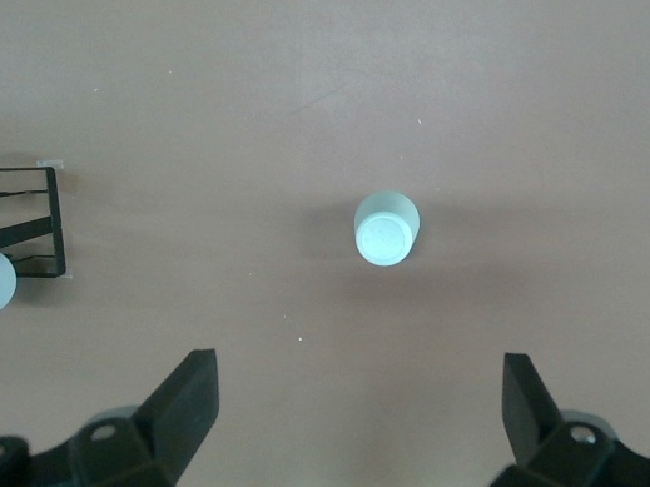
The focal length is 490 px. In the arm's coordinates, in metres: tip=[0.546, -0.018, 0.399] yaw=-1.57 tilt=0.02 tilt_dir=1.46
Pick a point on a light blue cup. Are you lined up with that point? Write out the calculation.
Light blue cup: pixel (387, 217)
Spot straight below the gripper: (389, 211)
Gap right in the picture ~ -0.002 m
Gap up in the picture ~ -0.005 m
Picture right, in the arm's axes = (cos(yaw), sin(yaw)) = (cos(-1.57), sin(-1.57)) = (0.001, -1.000)
Picture up, in the arm's axes = (-sin(yaw), cos(yaw)) = (1.000, 0.001)
Move = gap right * picture right + gap up * picture up = -0.002 * (0.001, -1.000) + (-0.005) * (1.000, 0.001) = (-0.005, 0.002) m
New position = tip + move = (0.546, -0.018) + (-0.005, 0.002) = (0.541, -0.016) m
Length of the move = sqrt((-0.005)**2 + 0.002**2) = 0.005 m
Lined up (within 0.02 m)? 0.005 < 0.02, so yes
